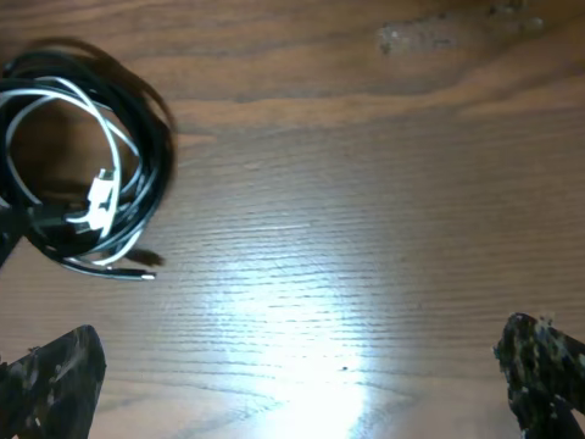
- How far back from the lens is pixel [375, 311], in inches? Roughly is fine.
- That's 10 in.
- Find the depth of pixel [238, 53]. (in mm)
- Roughly 223 mm.
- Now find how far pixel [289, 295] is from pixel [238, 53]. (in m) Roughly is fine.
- I'd say 0.15 m.
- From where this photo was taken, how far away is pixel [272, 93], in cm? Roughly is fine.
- Roughly 23 cm from the viewpoint.
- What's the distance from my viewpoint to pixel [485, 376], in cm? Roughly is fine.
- Around 25 cm.
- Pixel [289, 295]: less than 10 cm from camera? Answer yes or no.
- No
